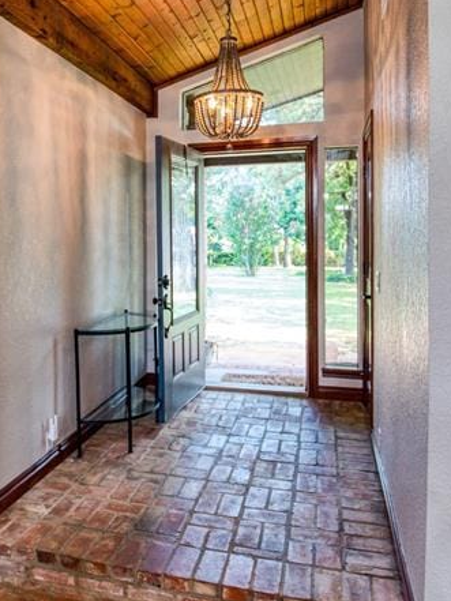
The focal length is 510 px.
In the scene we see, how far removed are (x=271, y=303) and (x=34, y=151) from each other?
766cm

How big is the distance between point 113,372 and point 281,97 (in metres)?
2.79

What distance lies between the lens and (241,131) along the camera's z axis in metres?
3.53

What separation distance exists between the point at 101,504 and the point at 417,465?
1.60m

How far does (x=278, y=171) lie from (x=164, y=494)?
9.07 metres

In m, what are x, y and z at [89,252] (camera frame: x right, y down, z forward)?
(-0.97, -0.35, 3.57)

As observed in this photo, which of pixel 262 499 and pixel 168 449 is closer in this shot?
pixel 262 499

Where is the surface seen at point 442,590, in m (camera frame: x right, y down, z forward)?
(0.65, 0.87, 1.77)

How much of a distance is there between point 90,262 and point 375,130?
2.08m

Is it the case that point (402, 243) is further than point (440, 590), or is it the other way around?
point (402, 243)

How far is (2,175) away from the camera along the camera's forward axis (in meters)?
2.48

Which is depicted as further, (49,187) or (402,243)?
(49,187)

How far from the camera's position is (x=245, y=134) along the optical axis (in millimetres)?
3591

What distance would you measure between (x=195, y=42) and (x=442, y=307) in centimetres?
318

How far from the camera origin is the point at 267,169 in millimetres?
10936

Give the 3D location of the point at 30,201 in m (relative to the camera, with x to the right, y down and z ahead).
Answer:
(-1.10, -0.56, 2.76)

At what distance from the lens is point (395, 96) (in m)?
2.27

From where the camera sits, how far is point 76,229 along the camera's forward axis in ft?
11.1

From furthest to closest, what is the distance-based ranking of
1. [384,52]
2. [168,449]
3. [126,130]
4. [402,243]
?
[126,130]
[168,449]
[384,52]
[402,243]

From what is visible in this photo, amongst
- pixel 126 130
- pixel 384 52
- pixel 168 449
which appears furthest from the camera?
pixel 126 130

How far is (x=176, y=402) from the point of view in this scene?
4.11 meters

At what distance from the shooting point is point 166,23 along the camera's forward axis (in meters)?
3.38

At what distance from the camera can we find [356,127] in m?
4.32
